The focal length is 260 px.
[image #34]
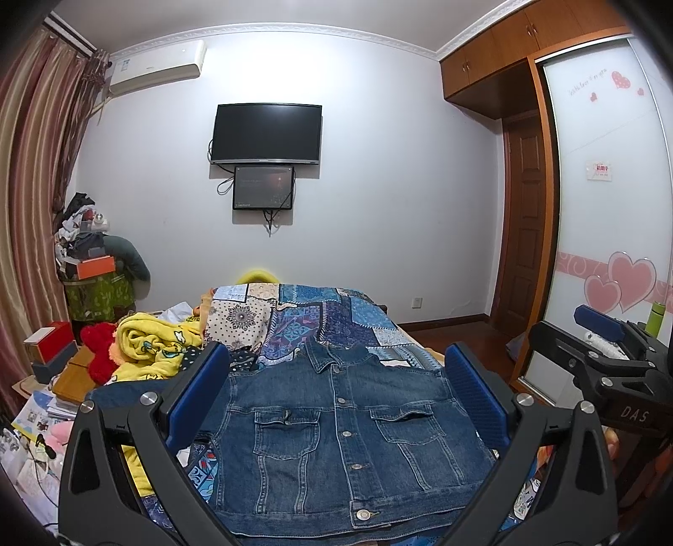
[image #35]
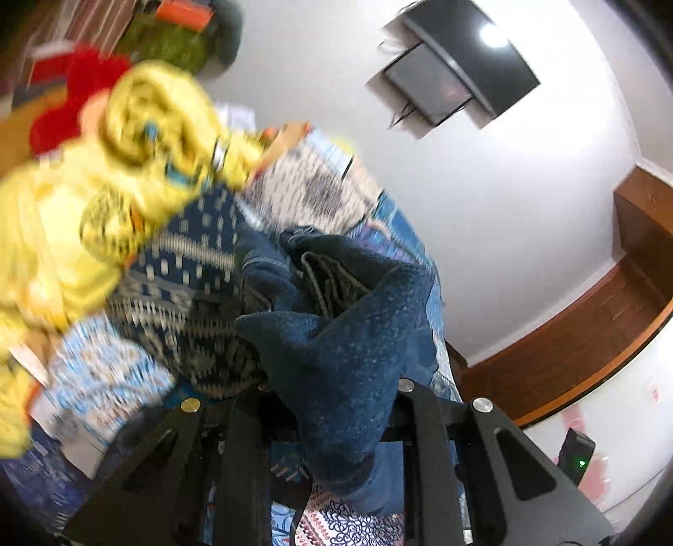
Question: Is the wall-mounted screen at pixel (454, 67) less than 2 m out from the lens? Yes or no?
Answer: yes

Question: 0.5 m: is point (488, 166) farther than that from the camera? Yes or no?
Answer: yes

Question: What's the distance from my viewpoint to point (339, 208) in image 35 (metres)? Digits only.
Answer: 0.54

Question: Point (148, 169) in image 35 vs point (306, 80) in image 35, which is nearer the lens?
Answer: point (148, 169) in image 35

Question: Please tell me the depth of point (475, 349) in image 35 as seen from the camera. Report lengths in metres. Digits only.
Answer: 2.11

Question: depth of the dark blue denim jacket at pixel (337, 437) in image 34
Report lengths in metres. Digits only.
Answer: 0.39

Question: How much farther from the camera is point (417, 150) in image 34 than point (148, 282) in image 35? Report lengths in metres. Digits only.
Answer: 1.60

